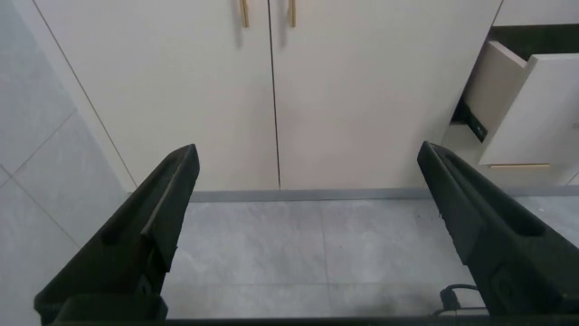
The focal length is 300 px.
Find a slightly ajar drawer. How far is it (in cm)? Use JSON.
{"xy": [521, 91], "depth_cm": 51.7}
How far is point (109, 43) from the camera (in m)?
0.56
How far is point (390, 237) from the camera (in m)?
0.89
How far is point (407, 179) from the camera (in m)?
0.87
